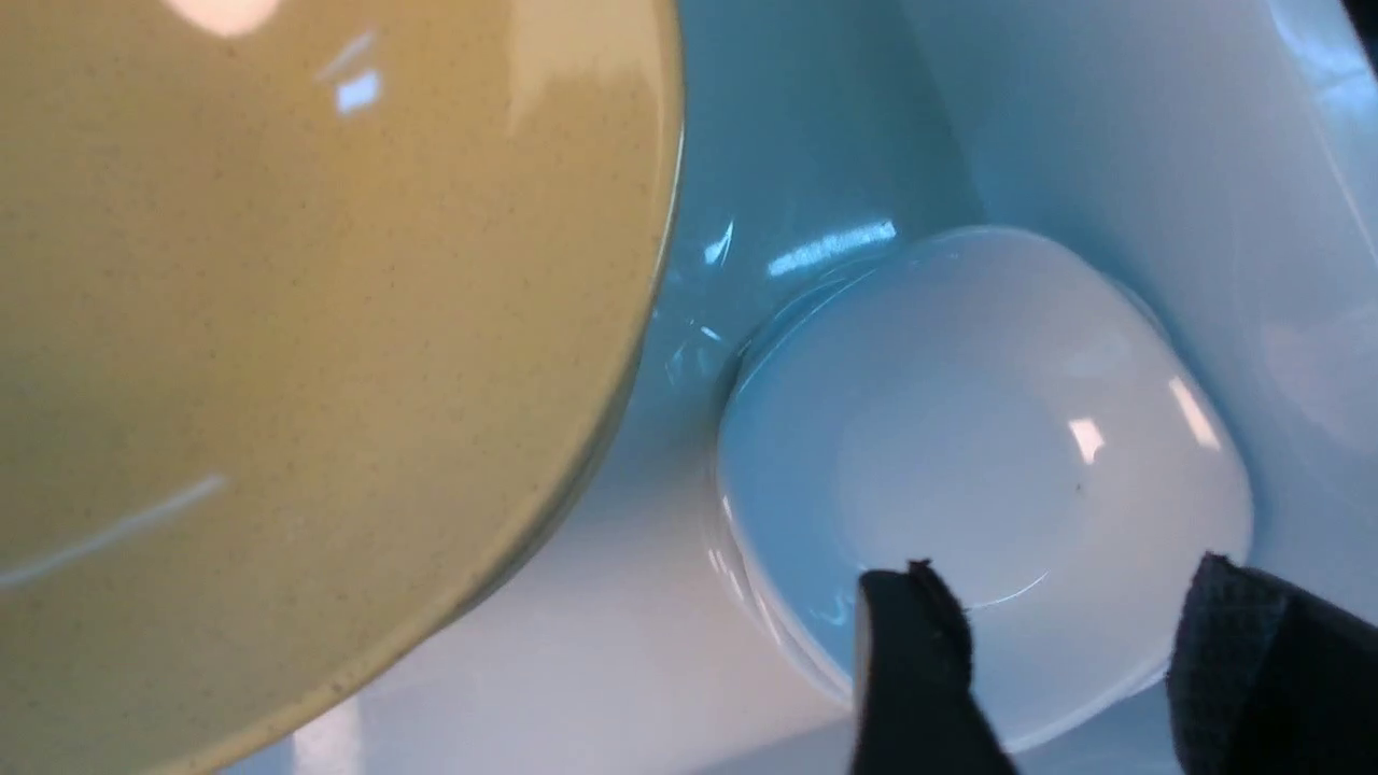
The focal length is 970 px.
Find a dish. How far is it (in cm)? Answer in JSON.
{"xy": [985, 431], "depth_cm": 28.1}
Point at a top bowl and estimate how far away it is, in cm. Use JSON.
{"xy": [270, 324], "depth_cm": 21.3}
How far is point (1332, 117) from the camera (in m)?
0.21
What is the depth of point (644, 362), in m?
0.34
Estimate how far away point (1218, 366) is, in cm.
25.8
